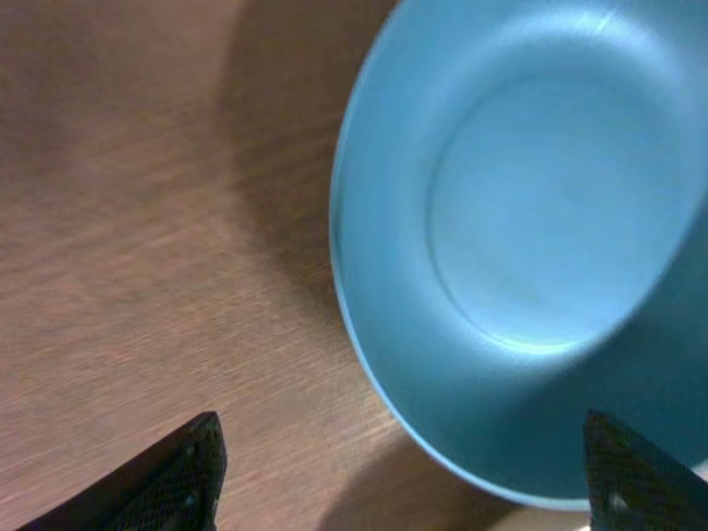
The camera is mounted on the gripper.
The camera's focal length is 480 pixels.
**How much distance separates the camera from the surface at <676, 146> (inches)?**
It's roughly 7.8 in from the lens.

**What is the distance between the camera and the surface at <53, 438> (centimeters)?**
Roughly 18.0 cm.

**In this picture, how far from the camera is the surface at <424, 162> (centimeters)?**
Maybe 18.2 cm.

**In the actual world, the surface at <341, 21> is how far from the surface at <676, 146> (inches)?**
6.0 in or so.

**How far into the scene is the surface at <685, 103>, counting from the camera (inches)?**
7.5 in.

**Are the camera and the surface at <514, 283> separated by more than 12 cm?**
yes

